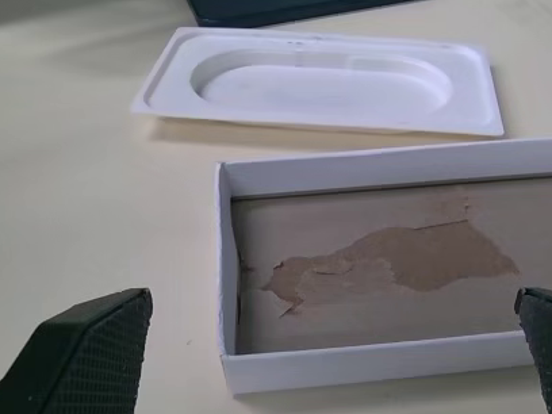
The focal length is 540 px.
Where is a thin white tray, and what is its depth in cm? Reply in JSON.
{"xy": [227, 75], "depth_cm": 29.0}
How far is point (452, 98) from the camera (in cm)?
26.6
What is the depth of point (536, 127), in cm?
25.3
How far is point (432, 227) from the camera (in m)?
0.210
